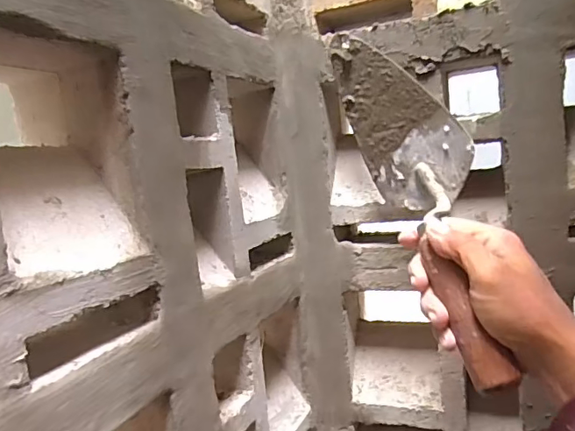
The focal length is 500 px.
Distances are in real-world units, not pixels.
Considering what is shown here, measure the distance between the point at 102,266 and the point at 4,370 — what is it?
7.0cm

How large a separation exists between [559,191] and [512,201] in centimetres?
3.6

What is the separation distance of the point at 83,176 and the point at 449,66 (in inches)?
12.22

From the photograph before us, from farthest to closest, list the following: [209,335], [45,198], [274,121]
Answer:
[274,121]
[209,335]
[45,198]

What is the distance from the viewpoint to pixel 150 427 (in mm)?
316

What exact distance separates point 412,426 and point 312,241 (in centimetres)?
20.8

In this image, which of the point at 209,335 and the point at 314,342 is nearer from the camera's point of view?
the point at 209,335

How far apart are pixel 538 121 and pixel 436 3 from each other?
0.13 metres

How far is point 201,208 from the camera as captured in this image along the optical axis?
1.249 ft

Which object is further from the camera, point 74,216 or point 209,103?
point 209,103

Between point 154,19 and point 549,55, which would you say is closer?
point 154,19

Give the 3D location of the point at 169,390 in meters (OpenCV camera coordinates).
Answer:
(-0.073, 0.108, 0.305)

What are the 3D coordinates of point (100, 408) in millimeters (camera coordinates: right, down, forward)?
(-96, 100, 255)

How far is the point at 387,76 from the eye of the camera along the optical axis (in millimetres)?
416

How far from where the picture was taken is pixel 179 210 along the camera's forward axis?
1.049ft

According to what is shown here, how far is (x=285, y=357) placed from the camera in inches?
19.62

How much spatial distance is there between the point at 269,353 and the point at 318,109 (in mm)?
248

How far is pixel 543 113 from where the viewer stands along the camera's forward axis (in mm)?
408

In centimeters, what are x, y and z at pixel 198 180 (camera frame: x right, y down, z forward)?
(-6.7, -2.6, 37.4)

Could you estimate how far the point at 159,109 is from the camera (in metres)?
0.31

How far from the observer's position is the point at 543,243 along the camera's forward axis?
418 mm

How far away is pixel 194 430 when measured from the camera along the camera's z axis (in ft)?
1.05

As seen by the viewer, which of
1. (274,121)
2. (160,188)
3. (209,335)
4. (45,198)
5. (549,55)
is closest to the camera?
(45,198)
